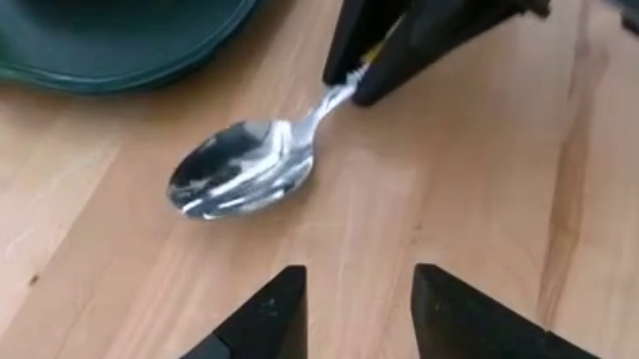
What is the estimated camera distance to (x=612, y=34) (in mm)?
243

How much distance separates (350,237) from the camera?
204mm

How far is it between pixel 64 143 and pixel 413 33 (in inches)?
7.09

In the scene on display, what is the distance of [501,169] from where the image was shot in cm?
21.1

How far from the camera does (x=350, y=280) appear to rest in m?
0.19

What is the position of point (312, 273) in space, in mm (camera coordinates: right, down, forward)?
(-3, 36, 198)

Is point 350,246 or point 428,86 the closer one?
point 350,246

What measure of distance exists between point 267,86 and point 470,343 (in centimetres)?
20.6

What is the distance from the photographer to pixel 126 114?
0.880 feet

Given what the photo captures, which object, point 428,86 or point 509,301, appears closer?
point 509,301

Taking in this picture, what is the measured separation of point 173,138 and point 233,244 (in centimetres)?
7.1

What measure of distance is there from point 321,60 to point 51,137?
0.470ft

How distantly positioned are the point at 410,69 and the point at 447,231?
6.5cm

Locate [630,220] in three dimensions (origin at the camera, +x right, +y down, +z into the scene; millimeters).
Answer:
(111, 15, 189)

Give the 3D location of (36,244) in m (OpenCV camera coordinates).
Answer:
(-0.125, 0.029, 0.228)

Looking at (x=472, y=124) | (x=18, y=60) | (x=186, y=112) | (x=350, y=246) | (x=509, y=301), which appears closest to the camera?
(x=509, y=301)

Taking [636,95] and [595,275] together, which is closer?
[595,275]

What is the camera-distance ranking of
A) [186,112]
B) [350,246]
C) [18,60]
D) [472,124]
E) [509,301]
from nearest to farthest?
1. [509,301]
2. [350,246]
3. [472,124]
4. [186,112]
5. [18,60]

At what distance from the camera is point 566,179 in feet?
0.67

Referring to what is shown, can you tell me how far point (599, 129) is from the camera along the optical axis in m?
0.21

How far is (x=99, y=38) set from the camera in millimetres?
307

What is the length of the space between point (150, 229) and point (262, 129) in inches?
2.53

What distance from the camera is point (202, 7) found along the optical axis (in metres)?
0.31
